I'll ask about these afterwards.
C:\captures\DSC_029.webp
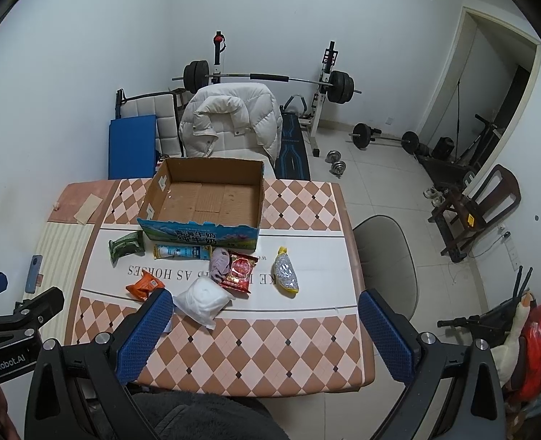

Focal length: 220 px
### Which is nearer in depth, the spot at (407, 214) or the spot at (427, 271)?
spot at (427, 271)

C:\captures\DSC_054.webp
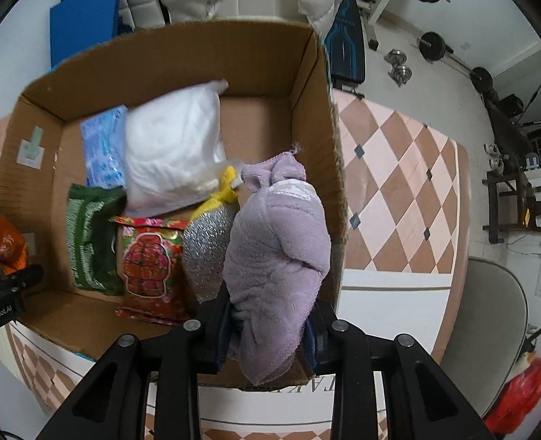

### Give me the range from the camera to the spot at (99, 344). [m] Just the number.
0.12

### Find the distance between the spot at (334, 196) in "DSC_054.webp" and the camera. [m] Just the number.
0.13

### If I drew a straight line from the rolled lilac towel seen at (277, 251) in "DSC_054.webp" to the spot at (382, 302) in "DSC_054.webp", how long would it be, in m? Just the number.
0.21

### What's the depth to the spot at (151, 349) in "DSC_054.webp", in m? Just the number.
0.06

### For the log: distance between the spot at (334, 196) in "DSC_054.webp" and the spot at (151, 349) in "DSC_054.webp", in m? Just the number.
0.12

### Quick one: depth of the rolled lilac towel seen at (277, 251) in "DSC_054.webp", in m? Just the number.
0.08

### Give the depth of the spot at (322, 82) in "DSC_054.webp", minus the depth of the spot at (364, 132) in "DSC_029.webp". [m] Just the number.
-1.86

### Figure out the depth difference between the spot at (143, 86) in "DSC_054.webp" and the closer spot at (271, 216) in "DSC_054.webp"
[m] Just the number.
0.08

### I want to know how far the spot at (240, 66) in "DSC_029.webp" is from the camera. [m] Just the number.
1.62

